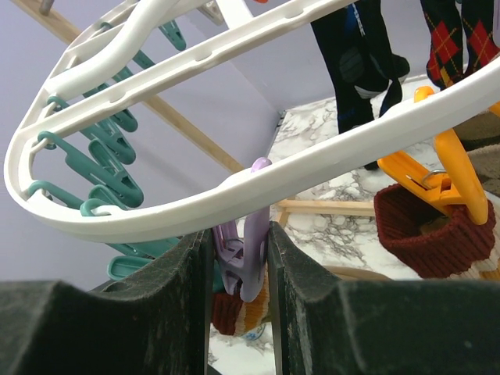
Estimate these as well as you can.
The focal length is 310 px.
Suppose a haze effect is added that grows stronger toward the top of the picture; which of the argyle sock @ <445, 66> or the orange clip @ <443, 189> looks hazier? the argyle sock
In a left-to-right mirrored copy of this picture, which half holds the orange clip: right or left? left
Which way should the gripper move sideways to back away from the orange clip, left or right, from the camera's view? left
